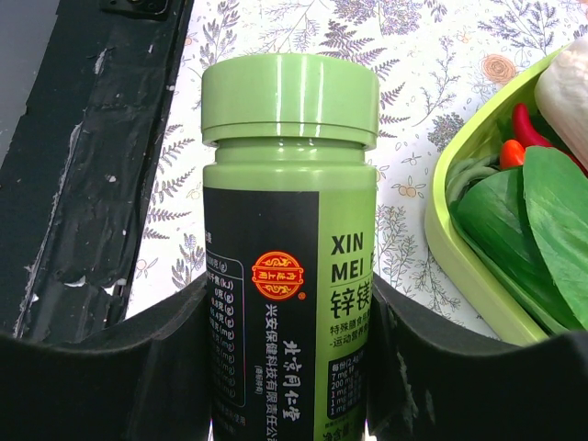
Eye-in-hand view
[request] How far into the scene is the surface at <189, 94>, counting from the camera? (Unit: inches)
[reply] 13.7 inches, roughly.
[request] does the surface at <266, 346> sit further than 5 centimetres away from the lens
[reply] Yep
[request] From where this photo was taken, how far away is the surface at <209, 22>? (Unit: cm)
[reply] About 37.9 centimetres.
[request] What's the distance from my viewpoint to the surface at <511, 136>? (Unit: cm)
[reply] Approximately 29.7 centimetres.
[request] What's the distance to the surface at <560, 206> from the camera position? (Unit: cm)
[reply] The surface at <560, 206> sits about 19.3 centimetres away.
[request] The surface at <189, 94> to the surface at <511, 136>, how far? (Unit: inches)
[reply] About 11.5 inches, straight-line.
